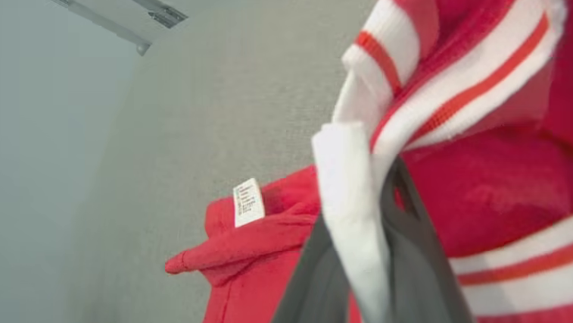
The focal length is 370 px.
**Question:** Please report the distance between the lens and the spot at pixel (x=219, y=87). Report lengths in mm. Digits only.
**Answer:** 443

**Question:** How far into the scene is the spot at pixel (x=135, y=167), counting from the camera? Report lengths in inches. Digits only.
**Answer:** 20.8

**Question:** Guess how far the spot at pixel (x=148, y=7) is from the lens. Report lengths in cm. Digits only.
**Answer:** 114.7

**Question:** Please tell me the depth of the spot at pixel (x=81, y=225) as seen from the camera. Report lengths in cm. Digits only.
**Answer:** 60.8

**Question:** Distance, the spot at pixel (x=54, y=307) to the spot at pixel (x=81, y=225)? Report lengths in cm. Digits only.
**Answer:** 12.1

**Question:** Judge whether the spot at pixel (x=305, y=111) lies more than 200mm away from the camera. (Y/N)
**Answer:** Y

